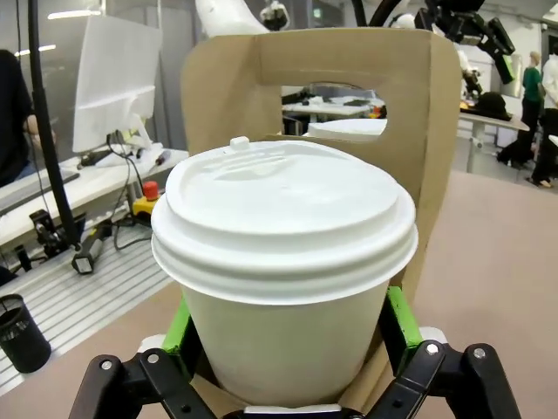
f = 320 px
### How much more distant from the viewpoint is point [85, 78] than point [98, 404] in millimeters? Format: JSON
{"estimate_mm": 560}

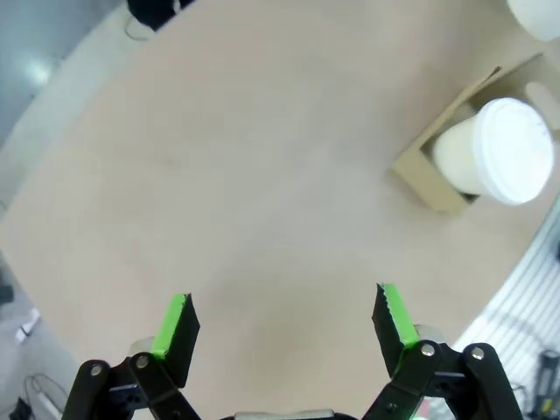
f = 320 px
### How much more distant from the viewpoint is point [302, 375] than point [513, 198] in millimeters? Format: JSON
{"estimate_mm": 164}

